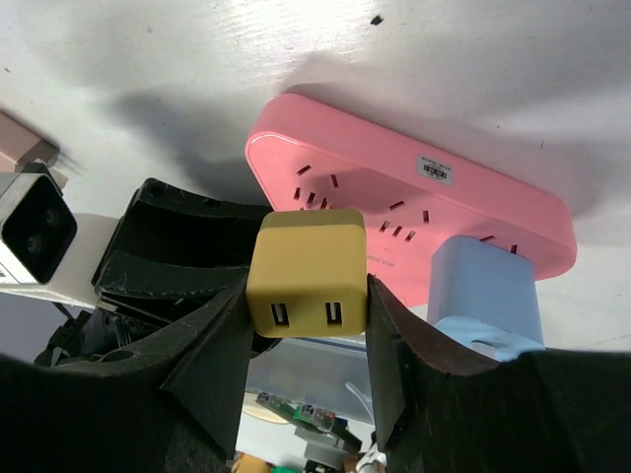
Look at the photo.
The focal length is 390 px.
<question>From where this photo was taken, how far away is the spot at (584,248)? I need it in cm. No need to be exact. Return JSON.</question>
<answer>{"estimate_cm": 20}</answer>
<question>From where this photo was taken, how far away is the spot at (459,338)? I need it in cm. No need to be exact. Return JSON.</question>
<answer>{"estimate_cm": 15}</answer>
<question>From where this photo was taken, how far away is the spot at (452,236)? I need it in cm. No need to be exact. Return JSON.</question>
<answer>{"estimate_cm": 17}</answer>
<question>From where this photo was taken, how far away is the yellow plug at (306,271)? I need it in cm. No need to be exact. Return JSON.</question>
<answer>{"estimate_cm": 13}</answer>
<question>From where this photo was taken, how far away is the spot at (329,186)? I need it in cm. No need to be exact. Return JSON.</question>
<answer>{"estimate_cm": 17}</answer>
<question>From where this photo was taken, how far away is the spot at (535,211)? I need it in cm. No need to be exact. Return JSON.</question>
<answer>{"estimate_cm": 16}</answer>
<question>What distance separates the spot at (281,351) from the camera? I need it in cm. No need to be exact. Return JSON.</question>
<answer>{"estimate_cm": 55}</answer>
